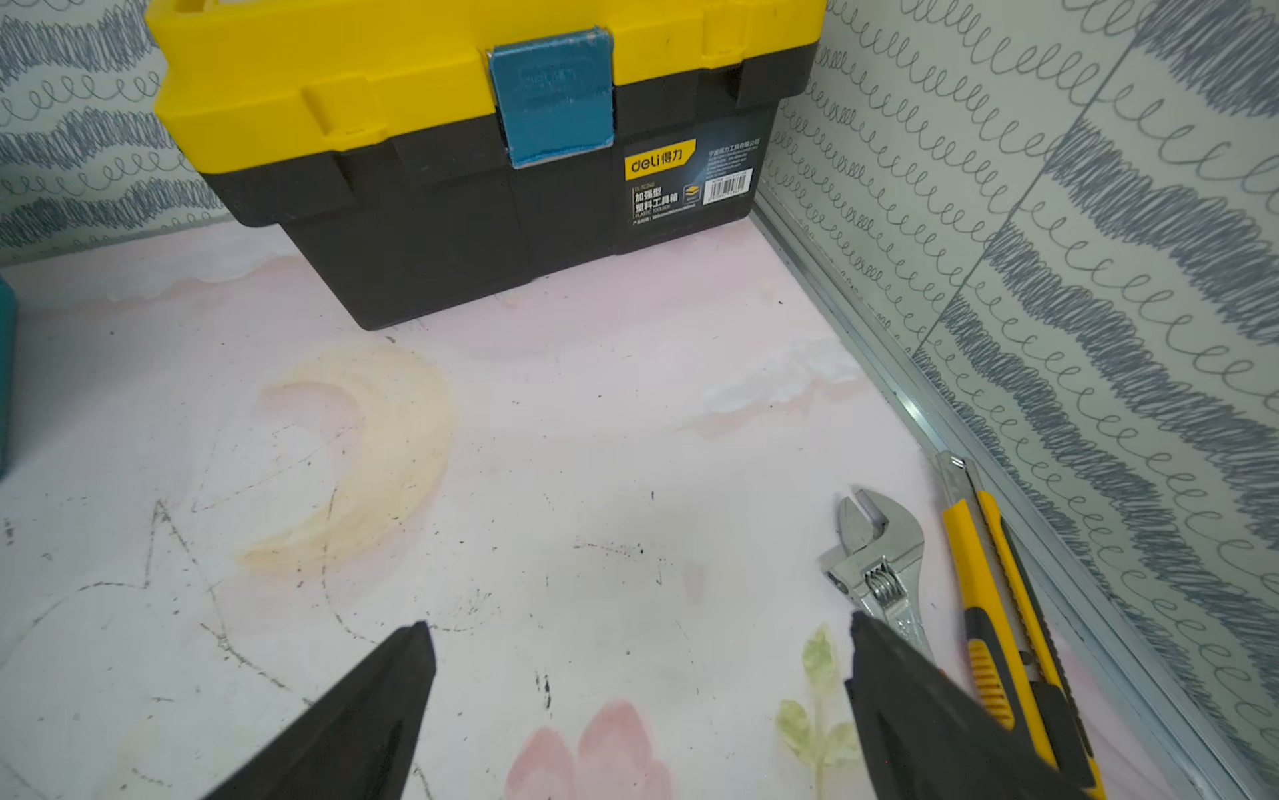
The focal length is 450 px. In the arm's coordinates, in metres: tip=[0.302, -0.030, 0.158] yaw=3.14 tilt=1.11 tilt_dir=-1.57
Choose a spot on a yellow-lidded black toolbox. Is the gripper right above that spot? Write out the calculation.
Yellow-lidded black toolbox: pixel (463, 148)
Where the gripper would land: (639, 704)
Gap right in the picture ≈ -0.094 m
Gap up in the picture ≈ 0.229 m
Picture right, in the arm's axes = (cos(yaw), sin(yaw)) = (cos(3.14), sin(3.14)) = (-1.000, 0.002)
Picture up, in the arm's axes = (-sin(yaw), cos(yaw)) = (-0.002, -1.000)
Move = gap right × picture right + gap up × picture up = -0.094 × (-1.000, 0.002) + 0.229 × (-0.002, -1.000) = (0.094, -0.229) m
Target = tip + move = (0.302, -0.030) + (0.094, -0.229) = (0.396, -0.259) m
Length of the move = √(0.094² + (-0.229)²) = 0.248 m
Lined up (within 0.02 m)? 0.248 ≥ 0.02, so no
